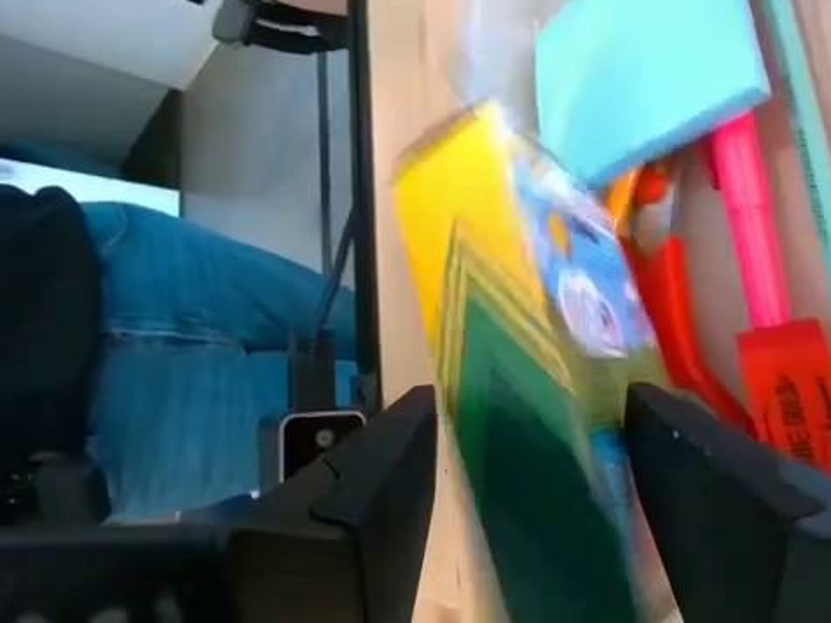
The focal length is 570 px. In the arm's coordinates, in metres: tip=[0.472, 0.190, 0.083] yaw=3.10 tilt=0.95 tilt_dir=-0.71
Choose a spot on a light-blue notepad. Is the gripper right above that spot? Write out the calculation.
Light-blue notepad: pixel (652, 70)
Where the gripper would land: (538, 406)
Error right in the image ≈ -0.001 m
Error up in the image ≈ 0.092 m
Image right, in the arm's axes = (cos(yaw), sin(yaw)) = (cos(3.10), sin(3.10)) = (-0.999, 0.042)
Image up, in the arm's axes = (-sin(yaw), cos(yaw)) = (-0.042, -0.999)
Move = error right × image right + error up × image up = -0.001 × (-0.999, 0.042) + 0.092 × (-0.042, -0.999) = (-0.003, -0.092) m
New position = tip + move = (0.472, 0.190) + (-0.003, -0.092) = (0.469, 0.098) m
Length of the move = √((-0.003)² + (-0.092)²) = 0.092 m
Lined up (within 0.02 m)? 0.092 ≥ 0.02, so no
